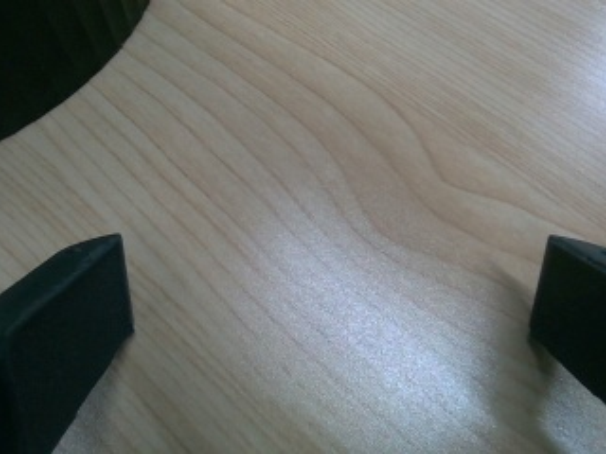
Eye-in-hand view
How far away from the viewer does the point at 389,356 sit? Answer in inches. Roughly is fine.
4 inches
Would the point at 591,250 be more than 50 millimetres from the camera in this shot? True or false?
True
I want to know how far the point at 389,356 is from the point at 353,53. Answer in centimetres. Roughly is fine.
10 centimetres
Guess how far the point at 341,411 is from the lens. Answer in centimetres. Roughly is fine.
9 centimetres
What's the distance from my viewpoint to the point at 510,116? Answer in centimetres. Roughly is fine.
13 centimetres
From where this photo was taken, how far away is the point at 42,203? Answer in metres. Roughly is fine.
0.11 metres
